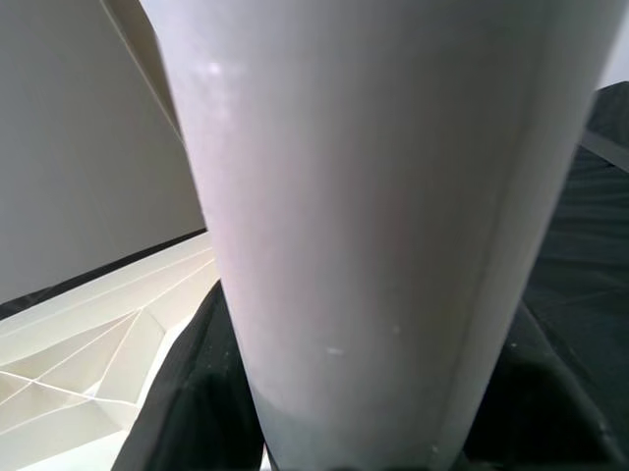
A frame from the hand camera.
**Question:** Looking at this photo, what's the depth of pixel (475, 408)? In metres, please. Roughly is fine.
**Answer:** 0.06 meters or so.

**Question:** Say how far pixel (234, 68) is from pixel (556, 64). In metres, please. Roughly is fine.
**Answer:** It comes to 0.03 meters.

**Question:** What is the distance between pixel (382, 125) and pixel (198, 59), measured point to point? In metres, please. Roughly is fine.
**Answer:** About 0.02 meters.

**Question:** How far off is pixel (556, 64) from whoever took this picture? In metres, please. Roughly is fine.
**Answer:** I'd say 0.04 meters.

